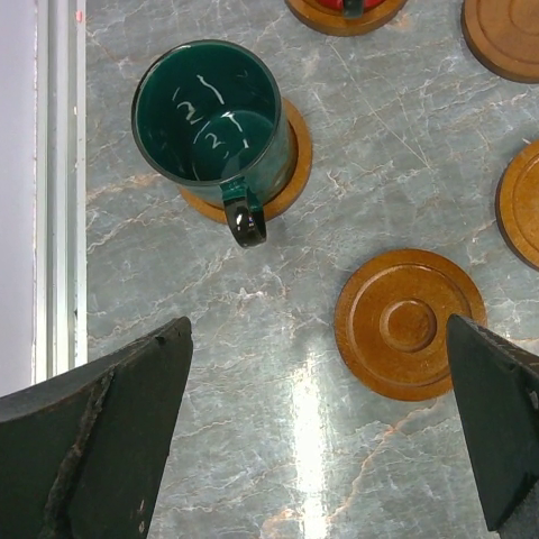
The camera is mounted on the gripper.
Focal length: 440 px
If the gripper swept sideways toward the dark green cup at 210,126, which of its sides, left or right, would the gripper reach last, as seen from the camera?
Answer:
left
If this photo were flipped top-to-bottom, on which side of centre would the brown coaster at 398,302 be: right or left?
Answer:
right
